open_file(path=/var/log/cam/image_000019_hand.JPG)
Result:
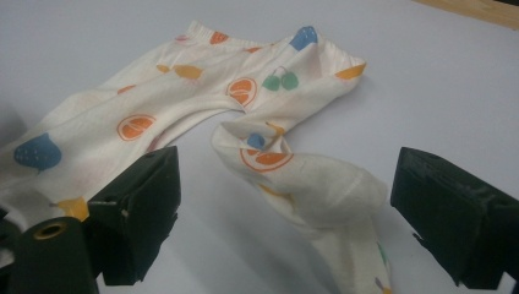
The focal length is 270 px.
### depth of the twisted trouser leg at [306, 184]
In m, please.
0.136 m

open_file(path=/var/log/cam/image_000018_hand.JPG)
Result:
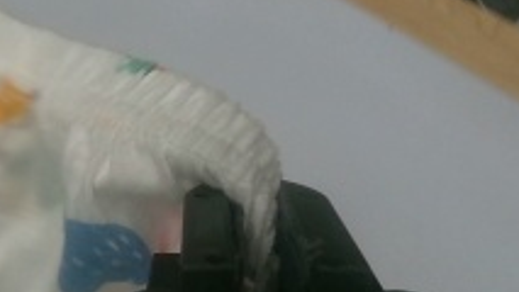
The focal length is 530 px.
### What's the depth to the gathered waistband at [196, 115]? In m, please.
0.110 m

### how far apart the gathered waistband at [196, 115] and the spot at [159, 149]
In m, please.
0.011 m

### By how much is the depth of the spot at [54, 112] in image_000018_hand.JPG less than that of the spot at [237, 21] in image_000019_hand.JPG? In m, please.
0.185 m

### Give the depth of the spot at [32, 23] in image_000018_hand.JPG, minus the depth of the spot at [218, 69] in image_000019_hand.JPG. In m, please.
0.091 m

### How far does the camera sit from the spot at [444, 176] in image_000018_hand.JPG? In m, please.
0.296 m

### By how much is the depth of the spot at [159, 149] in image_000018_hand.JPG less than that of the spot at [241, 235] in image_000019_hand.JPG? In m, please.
0.058 m

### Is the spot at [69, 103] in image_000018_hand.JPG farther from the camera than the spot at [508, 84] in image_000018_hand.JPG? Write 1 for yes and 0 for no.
0

